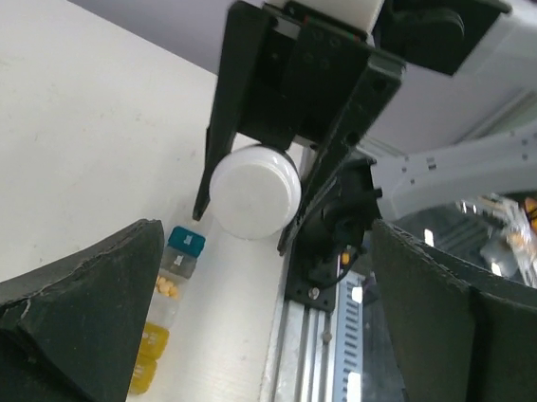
**Find a slotted metal rail and give the pixel. Not visible? Then just say "n/a".**
(340,330)

**Point to any cap. Not visible? Then just say "n/a".**
(254,190)

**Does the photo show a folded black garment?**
no

